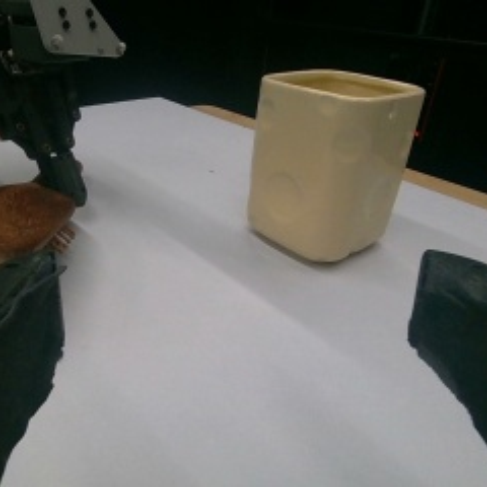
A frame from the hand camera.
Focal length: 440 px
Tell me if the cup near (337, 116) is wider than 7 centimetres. Yes.
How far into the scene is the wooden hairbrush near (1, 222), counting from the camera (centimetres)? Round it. 24
